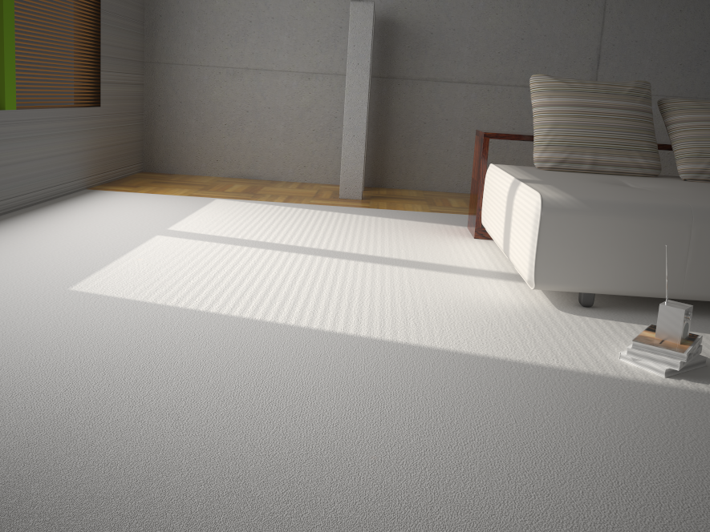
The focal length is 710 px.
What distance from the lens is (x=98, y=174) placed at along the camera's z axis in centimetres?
604

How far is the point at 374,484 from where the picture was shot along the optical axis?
171cm

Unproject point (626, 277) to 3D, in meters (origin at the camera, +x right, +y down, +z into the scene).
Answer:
(1.22, 0.05, 3.16)

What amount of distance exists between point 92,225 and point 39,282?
1324mm

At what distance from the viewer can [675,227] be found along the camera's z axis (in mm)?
3095

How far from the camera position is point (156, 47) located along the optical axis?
6870mm

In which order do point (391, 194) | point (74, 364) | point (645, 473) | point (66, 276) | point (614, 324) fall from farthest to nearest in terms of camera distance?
point (391, 194) > point (66, 276) > point (614, 324) > point (74, 364) > point (645, 473)

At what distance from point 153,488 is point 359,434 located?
1.82 ft

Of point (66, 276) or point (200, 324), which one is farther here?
point (66, 276)

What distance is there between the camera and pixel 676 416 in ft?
7.15

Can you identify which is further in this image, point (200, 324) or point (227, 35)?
point (227, 35)

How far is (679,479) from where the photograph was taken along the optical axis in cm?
181

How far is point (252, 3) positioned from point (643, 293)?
197 inches

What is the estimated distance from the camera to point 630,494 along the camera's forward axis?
1.73m

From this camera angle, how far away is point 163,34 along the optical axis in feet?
22.4

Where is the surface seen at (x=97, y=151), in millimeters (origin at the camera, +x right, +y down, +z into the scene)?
(-2172, -973, 5977)

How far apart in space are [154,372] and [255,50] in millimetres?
5181

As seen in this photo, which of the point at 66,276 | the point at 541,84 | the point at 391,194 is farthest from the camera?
the point at 391,194

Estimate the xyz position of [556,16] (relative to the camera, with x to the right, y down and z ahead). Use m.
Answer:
(1.94, -2.40, 6.64)

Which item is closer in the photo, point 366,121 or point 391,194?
point 366,121

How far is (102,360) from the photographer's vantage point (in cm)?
234

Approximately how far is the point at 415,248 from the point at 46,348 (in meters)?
2.40

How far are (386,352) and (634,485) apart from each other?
3.31ft
